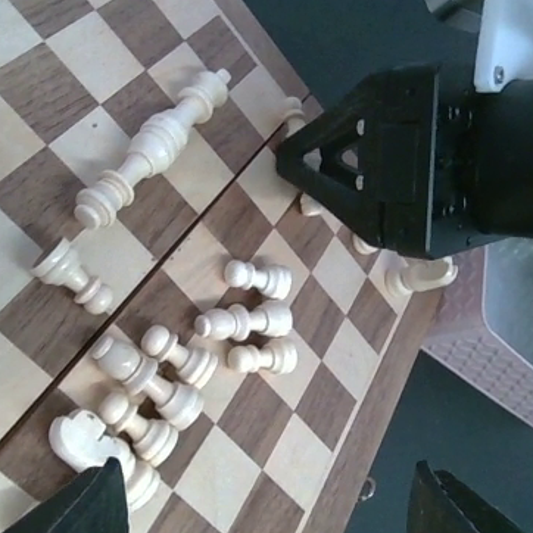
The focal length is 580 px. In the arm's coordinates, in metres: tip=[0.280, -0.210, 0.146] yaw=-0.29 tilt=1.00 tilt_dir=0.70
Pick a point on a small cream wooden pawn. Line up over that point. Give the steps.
Small cream wooden pawn: pixel (59, 267)
Spot straight below the gripper: (32, 495)
Error right in the image ~ -0.006 m (measured in the arm's xy plane; from this camera angle, the point appears right of the landing spot)
Error up in the image ~ 0.070 m
Image right, in the arm's axes = (cos(yaw), sin(yaw)) = (cos(-0.29), sin(-0.29)) = (0.958, -0.286)
Image up, in the arm's axes = (-sin(yaw), cos(yaw)) = (0.286, 0.958)
Move = error right * image right + error up * image up = -0.006 * (0.958, -0.286) + 0.070 * (0.286, 0.958) = (0.014, 0.069) m
New position = tip + move = (0.280, -0.210) + (0.014, 0.069) = (0.294, -0.141) m
Length of the move = sqrt(0.014**2 + 0.069**2) = 0.070 m
Lined up already (within 0.02 m)? 0.070 >= 0.02, so no
